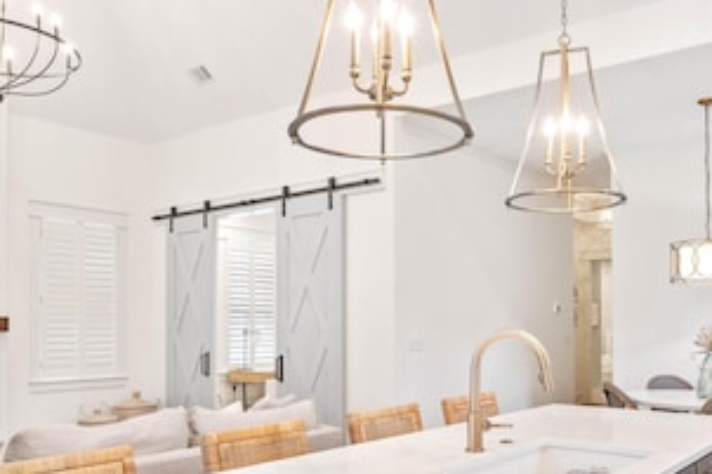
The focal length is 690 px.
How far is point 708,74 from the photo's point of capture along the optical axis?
15.0 ft

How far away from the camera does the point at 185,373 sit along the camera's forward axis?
22.6ft

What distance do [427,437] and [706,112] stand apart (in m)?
4.19

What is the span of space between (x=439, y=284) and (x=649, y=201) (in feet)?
7.34

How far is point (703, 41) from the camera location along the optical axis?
158 inches

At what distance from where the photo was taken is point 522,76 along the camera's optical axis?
4829 mm

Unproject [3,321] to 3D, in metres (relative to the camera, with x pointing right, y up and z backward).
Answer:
(-2.98, -0.75, -6.10)

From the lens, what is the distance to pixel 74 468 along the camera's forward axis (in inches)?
73.7

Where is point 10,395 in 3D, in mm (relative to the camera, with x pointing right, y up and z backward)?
(-2999, -1401, -6164)

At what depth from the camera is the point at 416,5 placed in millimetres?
4878

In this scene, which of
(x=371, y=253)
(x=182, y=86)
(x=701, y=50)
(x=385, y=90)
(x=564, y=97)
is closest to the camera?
(x=385, y=90)

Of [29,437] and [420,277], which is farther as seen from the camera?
[420,277]

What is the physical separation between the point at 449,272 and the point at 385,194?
942mm

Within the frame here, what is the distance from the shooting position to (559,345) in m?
7.36

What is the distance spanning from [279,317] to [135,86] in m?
2.57

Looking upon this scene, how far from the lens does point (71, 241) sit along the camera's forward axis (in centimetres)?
693

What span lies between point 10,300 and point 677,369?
600cm

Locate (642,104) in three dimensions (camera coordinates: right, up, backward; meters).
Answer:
(2.19, 0.99, -5.28)

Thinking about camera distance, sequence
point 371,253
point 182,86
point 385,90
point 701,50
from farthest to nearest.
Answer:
point 182,86
point 371,253
point 701,50
point 385,90

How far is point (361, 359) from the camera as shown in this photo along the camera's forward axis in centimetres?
553

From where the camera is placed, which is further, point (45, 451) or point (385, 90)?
point (45, 451)

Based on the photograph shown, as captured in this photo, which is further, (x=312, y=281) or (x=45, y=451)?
(x=312, y=281)

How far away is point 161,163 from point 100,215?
84 centimetres
